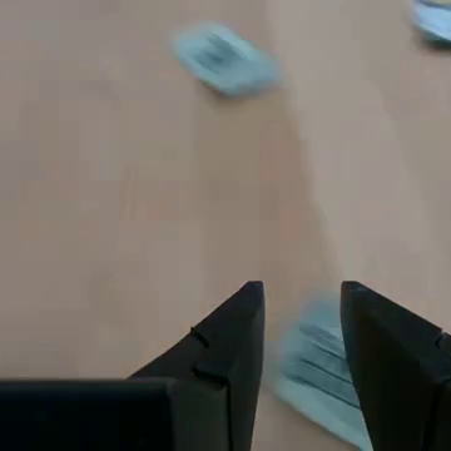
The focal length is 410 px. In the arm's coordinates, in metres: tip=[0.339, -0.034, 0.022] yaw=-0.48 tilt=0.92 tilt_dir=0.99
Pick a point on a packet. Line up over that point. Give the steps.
Packet: at (316, 363)
Going straight down, the gripper lands at: (281, 332)
Offset right in the picture ≈ 0.011 m
Offset up in the picture ≈ -0.010 m
Picture right, in the arm's axes = (cos(yaw), sin(yaw)) = (cos(-0.48), sin(-0.48)) = (0.887, -0.462)
Picture up, in the arm's axes = (-sin(yaw), cos(yaw)) = (0.462, 0.887)
Move = offset right * picture right + offset up * picture up = 0.011 * (0.887, -0.462) + (-0.010) * (0.462, 0.887) = (0.005, -0.014) m
Target = tip + move = (0.339, -0.034) + (0.005, -0.014) = (0.344, -0.048) m
Distance to move = sqrt(0.005^2 + (-0.014)^2) = 0.015 m
Lined up to begin with (within 0.02 m)? 0.015 < 0.02, so yes
